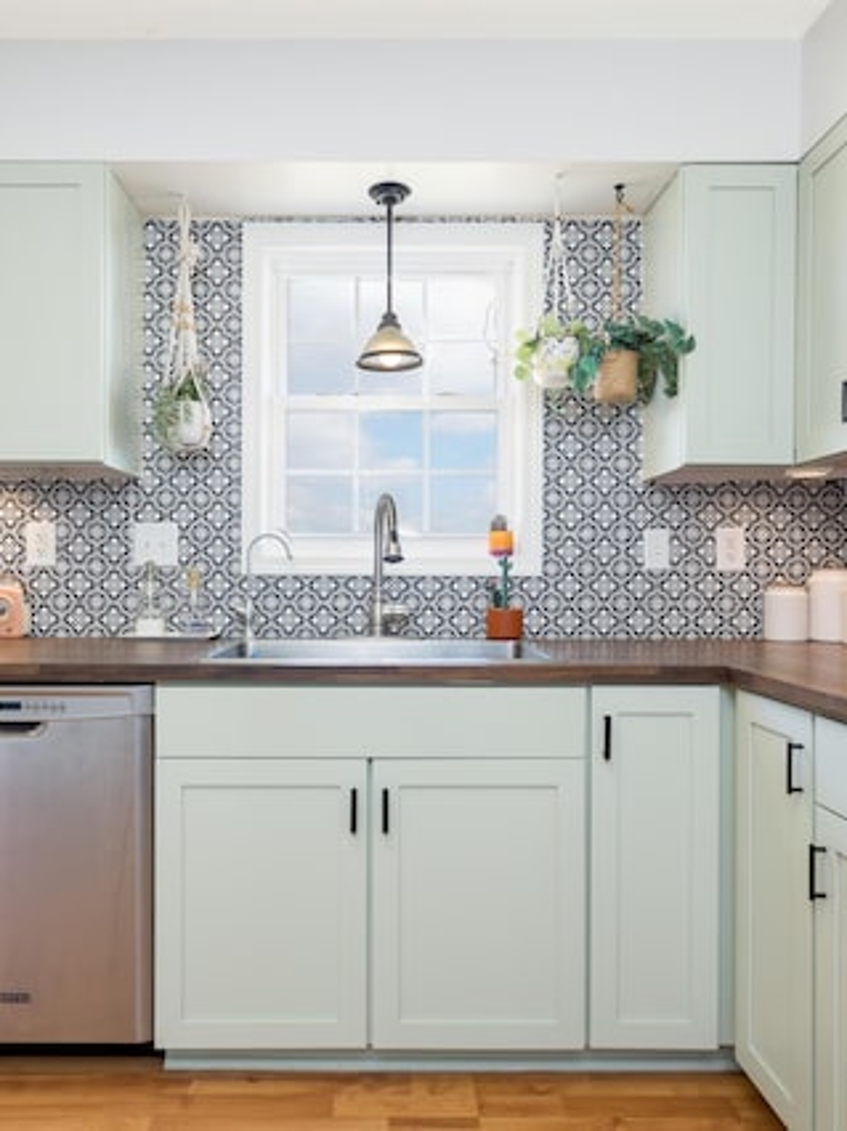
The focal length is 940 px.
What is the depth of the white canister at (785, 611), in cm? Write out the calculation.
Endpoints: (786, 582), (786, 642)
Physical size ≈ 16.4 cm
Apparent size = 642 - 582 = 60 px
Depth = focal length × physical size / apparent size = 940 × 16.4 / 60 = 256.9 cm
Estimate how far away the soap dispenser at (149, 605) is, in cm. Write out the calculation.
Endpoints: (150, 562), (150, 637)
Physical size ≈ 21.8 cm
Apparent size = 637 - 562 = 75 px
Depth = focal length × physical size / apparent size = 940 × 21.8 / 75 = 273.2 cm
